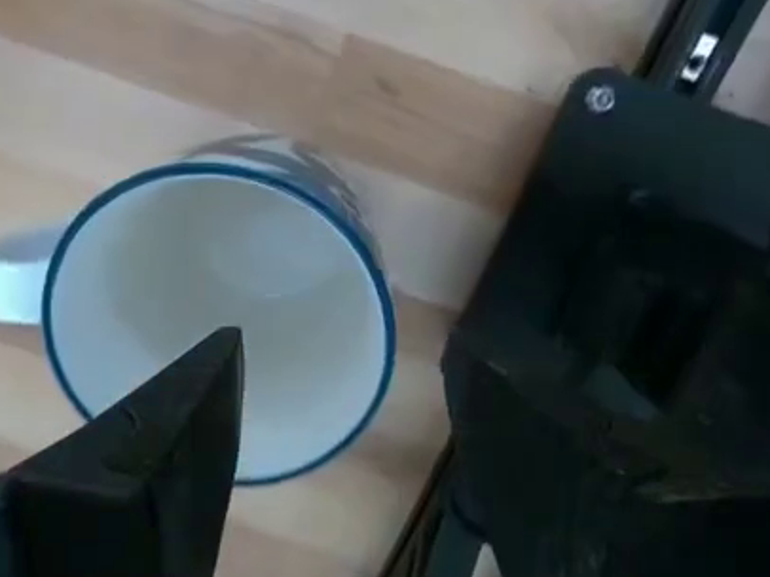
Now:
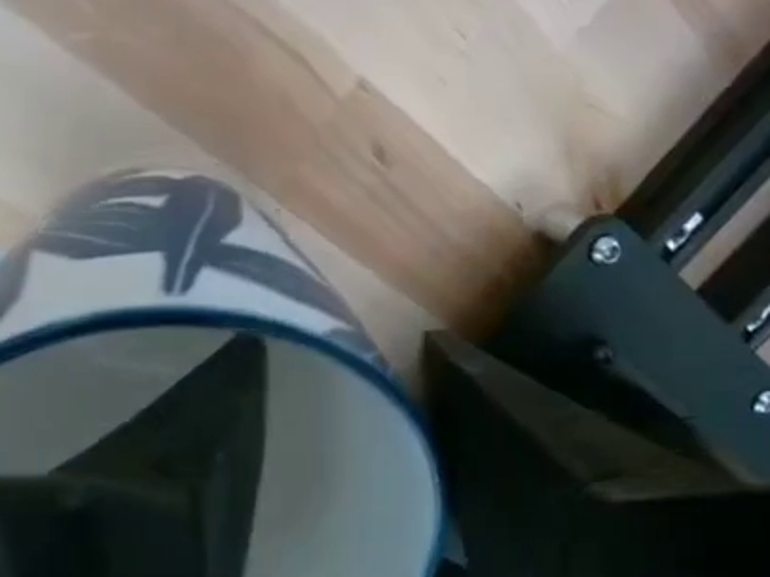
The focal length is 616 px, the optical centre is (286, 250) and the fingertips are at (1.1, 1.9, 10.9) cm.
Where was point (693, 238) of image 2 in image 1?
[713, 61]
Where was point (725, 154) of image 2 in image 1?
out of view
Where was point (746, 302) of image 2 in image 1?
out of view
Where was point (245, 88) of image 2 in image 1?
[265, 72]
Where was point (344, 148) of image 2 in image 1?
[354, 91]
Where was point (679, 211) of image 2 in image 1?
[682, 39]
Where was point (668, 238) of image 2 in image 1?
[682, 69]
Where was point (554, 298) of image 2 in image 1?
[564, 158]
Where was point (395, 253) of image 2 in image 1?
[428, 163]
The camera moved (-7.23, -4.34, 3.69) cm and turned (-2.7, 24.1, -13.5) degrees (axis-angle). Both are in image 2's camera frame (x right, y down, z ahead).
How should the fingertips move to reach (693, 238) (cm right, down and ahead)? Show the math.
Match in image 1: (713, 61)
Lens distortion: small
With the camera's turn undone = (713, 61) rotated by (2.7, -24.1, 13.5) degrees = (434, 126)
Disparity in x = 434 - 693 = -259 px
Pixels from centre = 434 - 286 = 148 px
Depth = (focal length · move right - pixels from centre · move ahead) / disparity = (616 · (-7.23) - 148 · 3.69) / (-259) = (-4453.68 - 546.12) / (-259) = -4999.8 / (-259) = 19.3 cm
Right of the camera ≈ 12.9 cm
Down from the camera ≈ -0.4 cm
Offset = (right, down, depth) - fingertips = (12.9, -0.4, 19.3) - (1.1, 1.9, 10.9) = (11.8, -2.3, 8.4) cm
Would closing now pinch that exact spot? no
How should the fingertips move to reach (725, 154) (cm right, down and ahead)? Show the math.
Match in image 1: out of view, so can't triangulate
Estimated depth ≈ 18.2 cm
Right of the camera = (x - centre x) · depth / focal length = (725 - 286) · 18.2 / 616 = 13.0 cm
Down from the camera = (y - centre y) · depth / focal length = (154 - 250) · 18.2 / 616 = -2.8 cm
Offset = (right, down, depth) - fingertips = (13.0, -2.8, 18.2) - (1.1, 1.9, 10.9) = (11.9, -4.7, 7.3) cm
Would closing now pinch that exact spot? no
